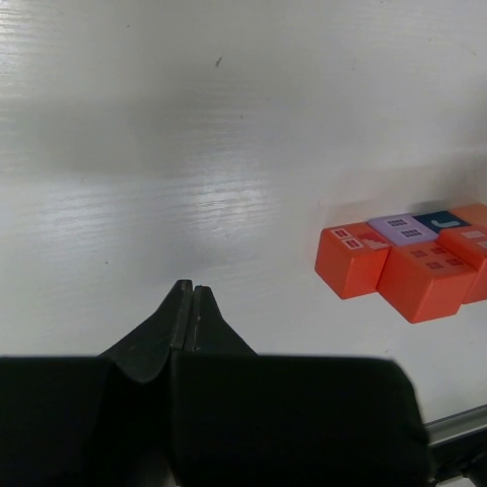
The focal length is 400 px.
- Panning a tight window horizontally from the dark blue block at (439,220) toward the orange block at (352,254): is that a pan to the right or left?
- Left
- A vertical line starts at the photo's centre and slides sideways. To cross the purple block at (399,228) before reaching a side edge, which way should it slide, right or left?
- Right
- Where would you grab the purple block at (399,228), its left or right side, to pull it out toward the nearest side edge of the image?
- Right
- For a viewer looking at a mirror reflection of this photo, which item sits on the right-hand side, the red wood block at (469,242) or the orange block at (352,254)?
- The orange block
